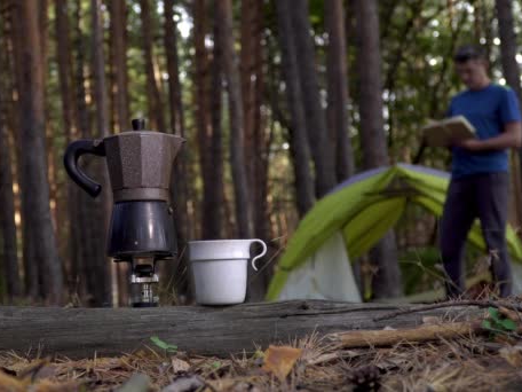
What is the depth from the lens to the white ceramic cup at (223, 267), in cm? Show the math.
Edge pixels: (188, 252), (266, 252)
True size parallel to the image plane ~ 27.9 cm
Apparent size = 266 - 188 = 78 px
Focal length ~ 800 px
Distance from the camera = focal length * true size / apparent size = 800 * 27.9 / 78 = 286.2 cm
